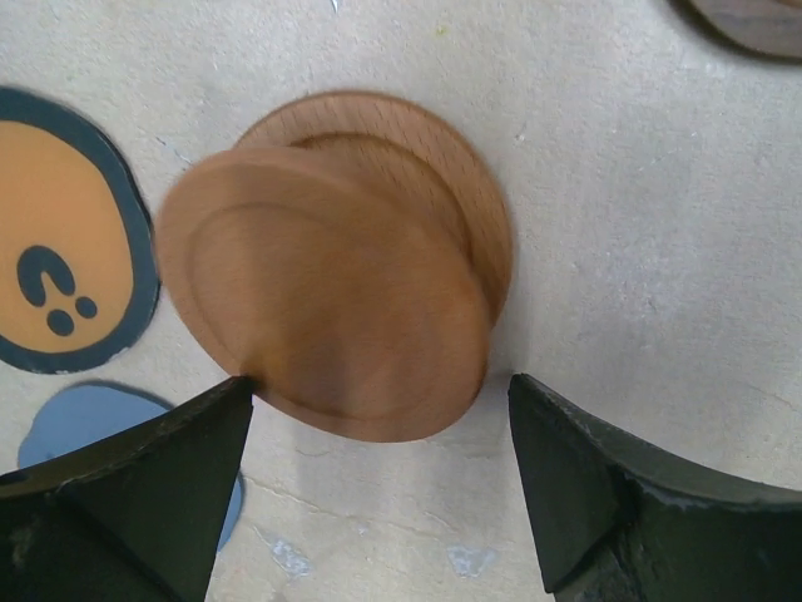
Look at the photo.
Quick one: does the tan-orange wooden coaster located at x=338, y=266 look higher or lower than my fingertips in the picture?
Higher
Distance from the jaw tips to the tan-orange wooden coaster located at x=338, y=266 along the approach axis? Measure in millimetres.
Approximately 9 mm
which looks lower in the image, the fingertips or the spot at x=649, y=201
The fingertips
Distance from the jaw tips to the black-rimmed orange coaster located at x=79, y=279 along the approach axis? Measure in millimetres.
Approximately 31 mm
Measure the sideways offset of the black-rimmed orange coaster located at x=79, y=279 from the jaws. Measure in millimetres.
98 mm to the left
